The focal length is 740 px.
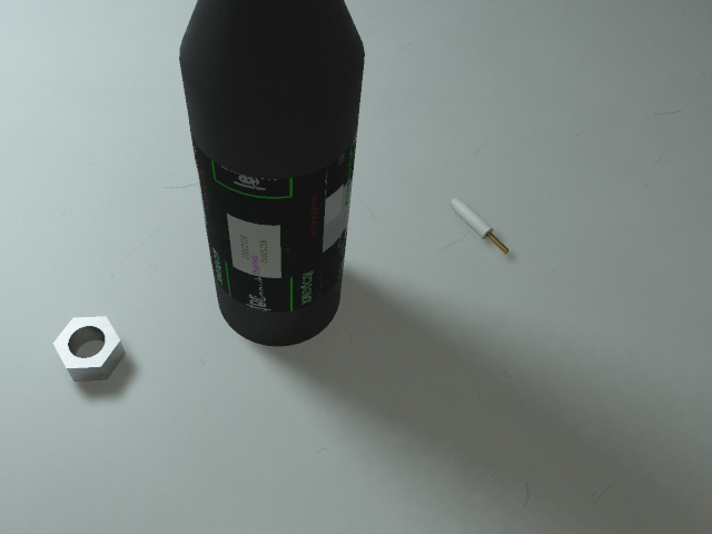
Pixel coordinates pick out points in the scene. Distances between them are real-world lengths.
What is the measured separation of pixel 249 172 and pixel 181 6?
357 mm

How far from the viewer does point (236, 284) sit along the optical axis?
389 millimetres

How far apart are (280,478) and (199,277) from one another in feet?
0.45

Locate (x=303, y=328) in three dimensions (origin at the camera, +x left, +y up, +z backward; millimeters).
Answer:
(31, -35, -425)

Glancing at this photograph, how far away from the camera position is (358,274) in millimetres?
468

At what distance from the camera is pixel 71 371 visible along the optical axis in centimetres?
40.2

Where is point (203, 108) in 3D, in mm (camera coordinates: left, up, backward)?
(61, 63, -292)

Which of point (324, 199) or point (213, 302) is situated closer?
point (324, 199)

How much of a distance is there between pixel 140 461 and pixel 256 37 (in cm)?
23.8

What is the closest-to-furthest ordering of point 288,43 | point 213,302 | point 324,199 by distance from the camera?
point 288,43
point 324,199
point 213,302

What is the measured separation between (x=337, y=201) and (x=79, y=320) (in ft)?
0.57

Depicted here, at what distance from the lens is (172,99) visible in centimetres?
54.4

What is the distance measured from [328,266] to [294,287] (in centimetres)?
2.1

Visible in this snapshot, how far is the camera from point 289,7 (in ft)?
0.86

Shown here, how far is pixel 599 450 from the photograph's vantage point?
1.360ft

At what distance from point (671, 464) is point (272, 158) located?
0.919ft

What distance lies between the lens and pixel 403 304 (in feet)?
1.50

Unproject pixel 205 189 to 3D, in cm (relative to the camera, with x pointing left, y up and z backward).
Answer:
(7.0, 3.6, -34.2)

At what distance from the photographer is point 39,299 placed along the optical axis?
0.44m

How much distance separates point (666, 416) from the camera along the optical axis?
42.9cm

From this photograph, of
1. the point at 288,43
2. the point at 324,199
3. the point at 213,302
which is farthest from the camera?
the point at 213,302
